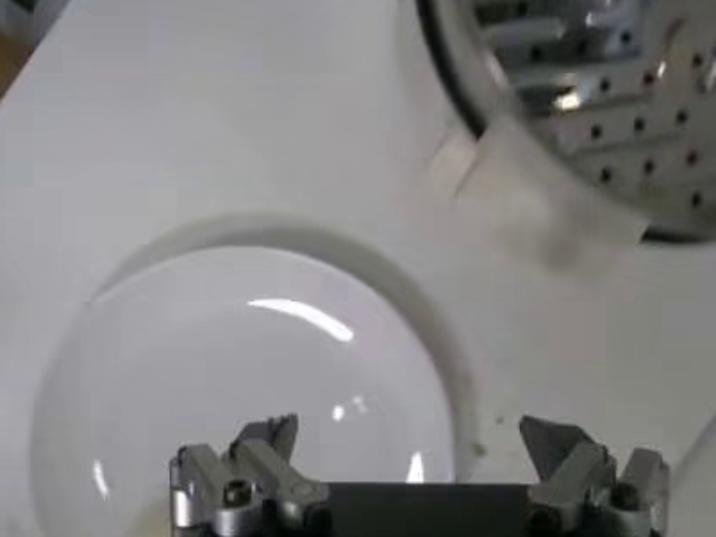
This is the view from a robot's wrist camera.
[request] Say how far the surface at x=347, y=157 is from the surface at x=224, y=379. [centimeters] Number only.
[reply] 19.4
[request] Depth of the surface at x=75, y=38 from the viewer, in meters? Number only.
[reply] 0.438
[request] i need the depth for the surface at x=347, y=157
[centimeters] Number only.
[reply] 45.0
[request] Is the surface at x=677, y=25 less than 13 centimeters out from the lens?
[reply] no
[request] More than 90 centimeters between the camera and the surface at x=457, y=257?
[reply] no
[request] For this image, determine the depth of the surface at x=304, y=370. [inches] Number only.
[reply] 17.7
